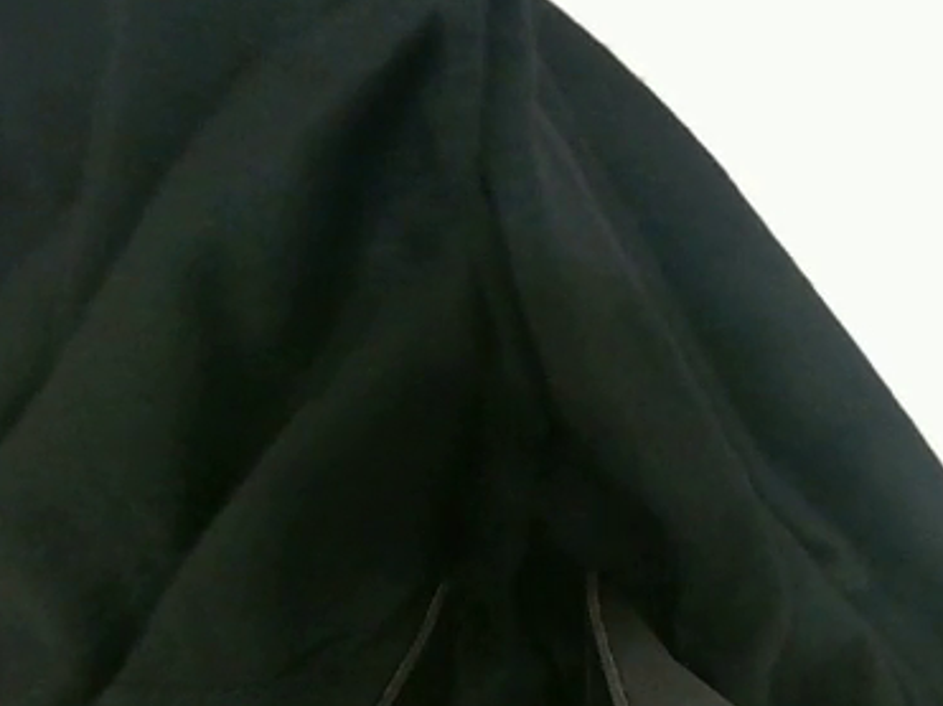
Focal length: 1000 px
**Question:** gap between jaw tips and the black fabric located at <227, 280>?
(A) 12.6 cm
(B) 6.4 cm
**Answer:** B

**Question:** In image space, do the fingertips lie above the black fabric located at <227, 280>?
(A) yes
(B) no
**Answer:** B

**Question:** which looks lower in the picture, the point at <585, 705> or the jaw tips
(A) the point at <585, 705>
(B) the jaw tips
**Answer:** A

